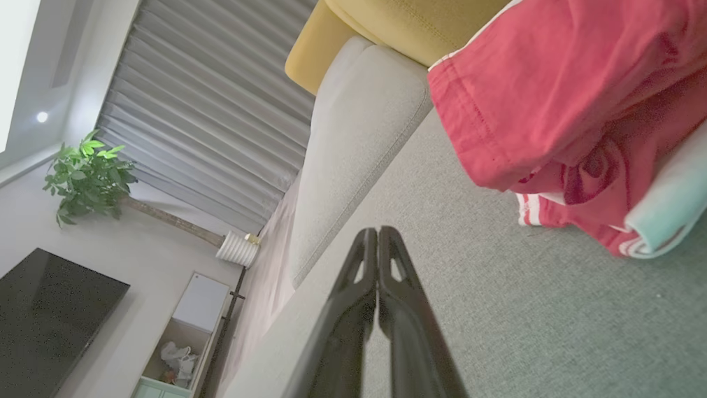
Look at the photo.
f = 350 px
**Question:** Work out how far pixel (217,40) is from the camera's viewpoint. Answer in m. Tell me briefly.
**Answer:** Approximately 3.56 metres.

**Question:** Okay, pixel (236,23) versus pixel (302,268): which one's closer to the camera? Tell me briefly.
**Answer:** Pixel (302,268), by the look of it.

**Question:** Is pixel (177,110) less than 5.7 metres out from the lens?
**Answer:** yes

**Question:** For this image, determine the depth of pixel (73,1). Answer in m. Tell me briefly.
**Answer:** Maybe 3.00 metres.

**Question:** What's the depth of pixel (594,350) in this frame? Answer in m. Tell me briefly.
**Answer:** Pixel (594,350) sits about 0.14 metres away.

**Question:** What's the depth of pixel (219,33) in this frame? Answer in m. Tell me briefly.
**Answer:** 3.53 metres or so.

